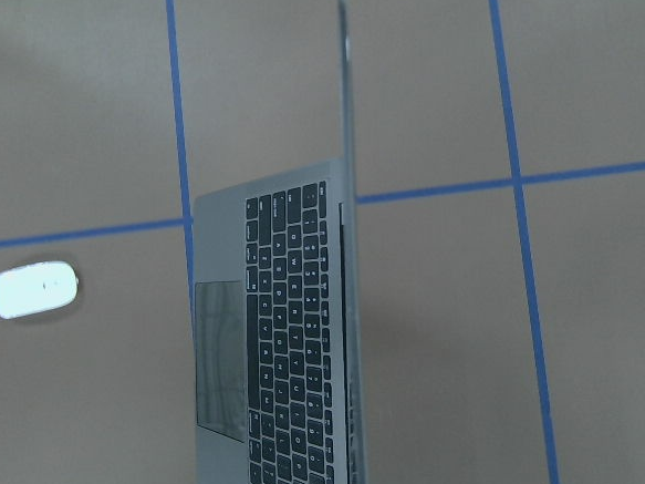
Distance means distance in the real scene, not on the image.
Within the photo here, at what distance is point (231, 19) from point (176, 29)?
70mm

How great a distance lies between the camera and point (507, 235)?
0.577 metres

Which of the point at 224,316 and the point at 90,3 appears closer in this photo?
the point at 224,316

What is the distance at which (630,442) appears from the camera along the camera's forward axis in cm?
54.6

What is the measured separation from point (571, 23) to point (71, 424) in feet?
2.501

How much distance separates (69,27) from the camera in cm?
67.4

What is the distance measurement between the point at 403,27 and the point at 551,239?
30.0cm

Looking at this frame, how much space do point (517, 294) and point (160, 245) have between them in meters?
0.422

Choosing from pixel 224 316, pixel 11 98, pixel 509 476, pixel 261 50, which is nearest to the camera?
pixel 224 316

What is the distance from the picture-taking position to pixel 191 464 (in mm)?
605

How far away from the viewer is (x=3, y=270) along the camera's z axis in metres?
0.628

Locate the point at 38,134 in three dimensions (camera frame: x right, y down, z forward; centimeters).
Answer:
(-36.8, -13.9, 67.0)

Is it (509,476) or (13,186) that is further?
(13,186)

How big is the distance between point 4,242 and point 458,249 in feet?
1.786

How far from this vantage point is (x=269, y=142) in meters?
0.624

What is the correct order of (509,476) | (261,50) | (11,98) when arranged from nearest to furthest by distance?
1. (509,476)
2. (261,50)
3. (11,98)

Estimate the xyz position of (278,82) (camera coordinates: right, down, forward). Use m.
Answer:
(-0.054, -0.193, 0.627)

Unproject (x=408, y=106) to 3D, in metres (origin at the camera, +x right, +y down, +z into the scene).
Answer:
(0.101, -0.158, 0.603)

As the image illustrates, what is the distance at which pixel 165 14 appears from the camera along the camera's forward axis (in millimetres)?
635

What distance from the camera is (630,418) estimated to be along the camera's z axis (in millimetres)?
547

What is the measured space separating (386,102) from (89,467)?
1.889 ft

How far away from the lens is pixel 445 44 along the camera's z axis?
601 millimetres

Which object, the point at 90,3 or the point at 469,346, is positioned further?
the point at 90,3
